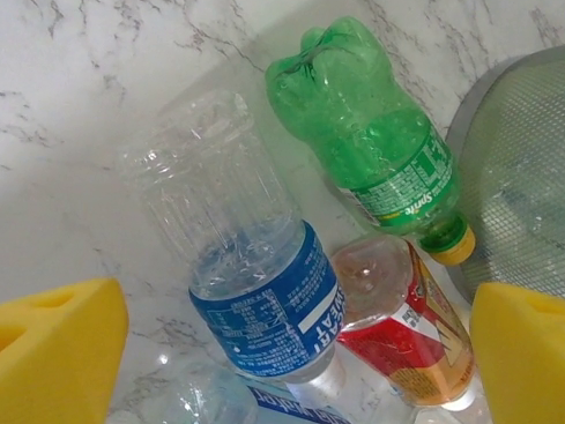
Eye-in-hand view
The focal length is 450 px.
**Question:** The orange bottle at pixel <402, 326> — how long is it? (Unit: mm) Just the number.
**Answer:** 105

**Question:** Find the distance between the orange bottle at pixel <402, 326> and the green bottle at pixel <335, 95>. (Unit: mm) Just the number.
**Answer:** 116

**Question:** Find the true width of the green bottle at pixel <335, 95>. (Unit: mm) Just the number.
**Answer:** 57

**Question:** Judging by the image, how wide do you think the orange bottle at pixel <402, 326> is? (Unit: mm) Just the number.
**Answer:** 59

